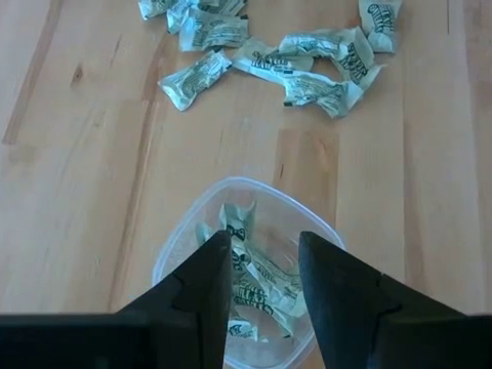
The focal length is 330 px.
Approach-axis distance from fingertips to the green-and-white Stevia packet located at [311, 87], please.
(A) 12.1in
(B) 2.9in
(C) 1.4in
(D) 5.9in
D
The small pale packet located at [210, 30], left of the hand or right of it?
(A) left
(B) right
A
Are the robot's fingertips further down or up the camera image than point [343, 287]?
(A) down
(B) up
B
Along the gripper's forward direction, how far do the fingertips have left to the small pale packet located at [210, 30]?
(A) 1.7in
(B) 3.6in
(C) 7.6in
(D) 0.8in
C
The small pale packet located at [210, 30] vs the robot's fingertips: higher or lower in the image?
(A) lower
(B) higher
B
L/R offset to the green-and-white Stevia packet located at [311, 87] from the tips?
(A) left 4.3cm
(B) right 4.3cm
B
